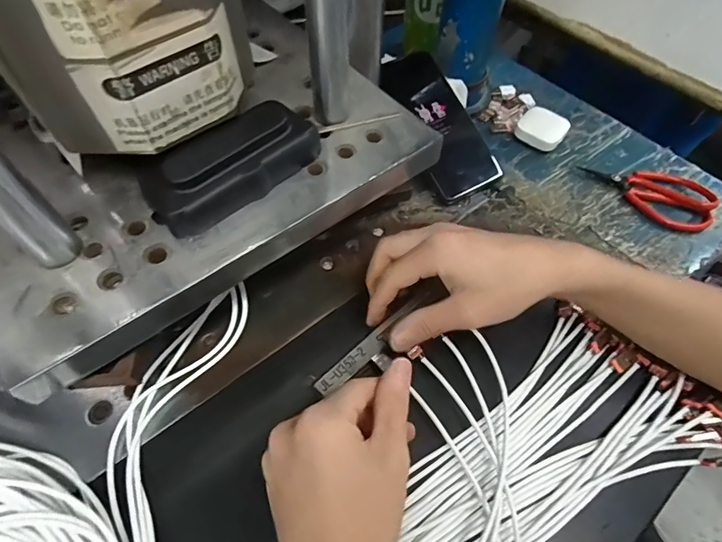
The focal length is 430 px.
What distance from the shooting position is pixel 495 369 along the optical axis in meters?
0.324

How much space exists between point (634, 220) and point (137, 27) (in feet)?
1.436

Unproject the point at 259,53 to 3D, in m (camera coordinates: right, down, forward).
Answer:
(-0.081, -0.174, 0.342)

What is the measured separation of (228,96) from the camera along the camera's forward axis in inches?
9.58

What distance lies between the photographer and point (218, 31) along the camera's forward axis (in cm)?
21.7

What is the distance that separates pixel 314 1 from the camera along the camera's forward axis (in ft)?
0.769

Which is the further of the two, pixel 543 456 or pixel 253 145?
pixel 543 456

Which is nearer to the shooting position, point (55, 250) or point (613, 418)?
point (55, 250)

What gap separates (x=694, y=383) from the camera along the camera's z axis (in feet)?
1.058

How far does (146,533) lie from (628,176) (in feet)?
1.686

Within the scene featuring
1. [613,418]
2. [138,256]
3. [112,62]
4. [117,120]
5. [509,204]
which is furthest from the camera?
[509,204]

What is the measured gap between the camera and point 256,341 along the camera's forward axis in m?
0.346

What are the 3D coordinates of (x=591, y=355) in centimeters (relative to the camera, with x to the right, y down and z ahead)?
(18.3, 6.7, 33.8)

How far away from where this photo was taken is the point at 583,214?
0.419 m

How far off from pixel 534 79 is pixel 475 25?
0.537 feet

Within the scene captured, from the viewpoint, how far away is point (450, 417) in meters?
0.304

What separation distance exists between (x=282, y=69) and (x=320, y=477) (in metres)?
0.293

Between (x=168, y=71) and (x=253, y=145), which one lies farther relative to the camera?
(x=253, y=145)

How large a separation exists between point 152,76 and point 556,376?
0.329m

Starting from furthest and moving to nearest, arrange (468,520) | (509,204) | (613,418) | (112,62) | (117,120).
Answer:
(509,204)
(613,418)
(468,520)
(117,120)
(112,62)

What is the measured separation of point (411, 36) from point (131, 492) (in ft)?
1.819

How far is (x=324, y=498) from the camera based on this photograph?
0.208 meters

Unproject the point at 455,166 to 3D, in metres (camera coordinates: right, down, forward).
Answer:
(0.094, -0.104, 0.425)
